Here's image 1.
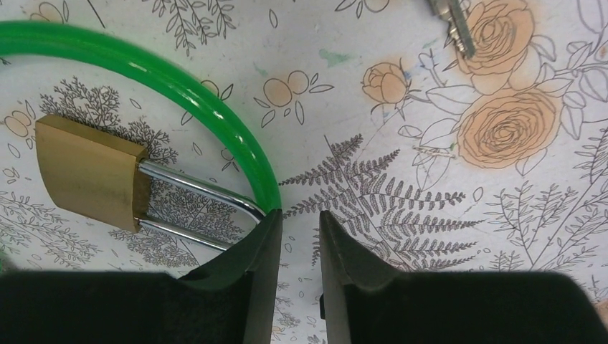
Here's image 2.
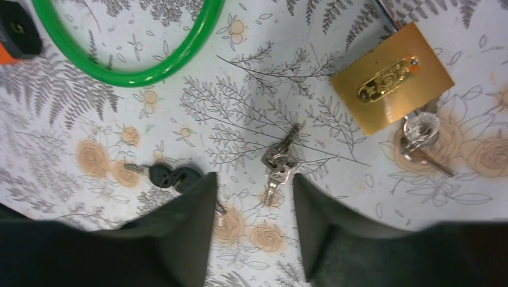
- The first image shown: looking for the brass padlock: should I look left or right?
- Left
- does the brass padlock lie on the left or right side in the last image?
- Right
